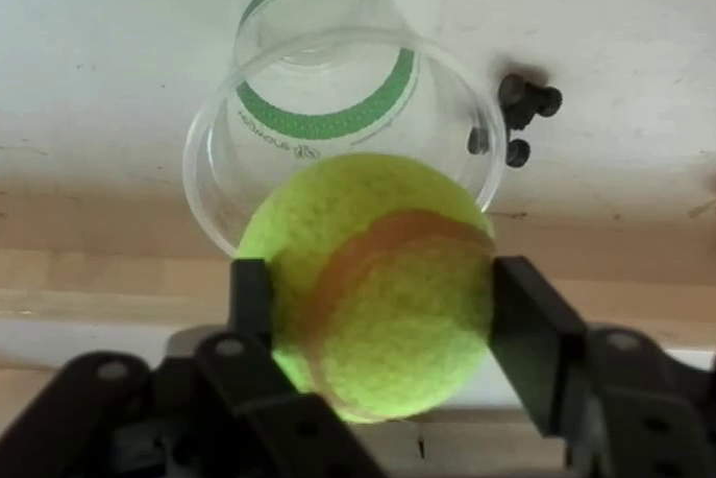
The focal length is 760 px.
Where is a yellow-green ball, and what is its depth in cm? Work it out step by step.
Location: (367, 232)
Edge pixels: (332, 157), (425, 410)
Span in the image = sqrt((425 - 332)^2 + (410 - 157)^2) = 270 px
Real span: about 5.9 cm
Distance from the camera = focal length * real span / span in the image = 760 * 5.9 / 270 = 16.6 cm
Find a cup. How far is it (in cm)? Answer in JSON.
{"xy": [339, 86], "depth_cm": 32.8}
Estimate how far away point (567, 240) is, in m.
0.395
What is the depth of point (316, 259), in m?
0.156
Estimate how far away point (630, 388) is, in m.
0.108
